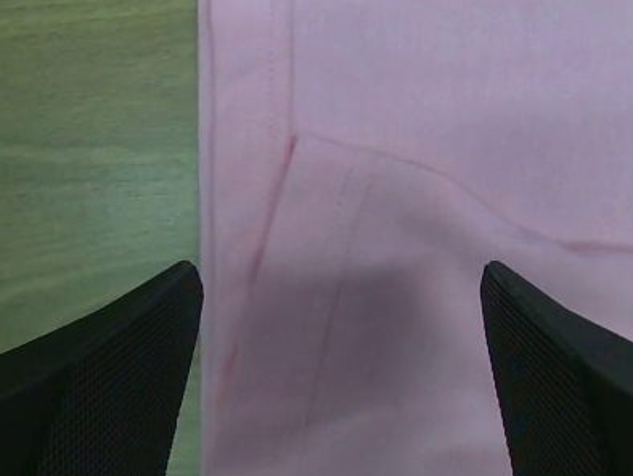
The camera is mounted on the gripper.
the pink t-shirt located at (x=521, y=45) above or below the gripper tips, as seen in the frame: Above.
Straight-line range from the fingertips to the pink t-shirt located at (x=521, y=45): 0.087 m.
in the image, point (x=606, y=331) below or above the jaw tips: Below.
